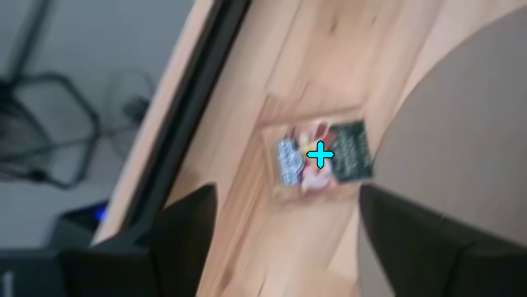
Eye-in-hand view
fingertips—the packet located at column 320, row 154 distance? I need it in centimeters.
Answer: 9.1 cm
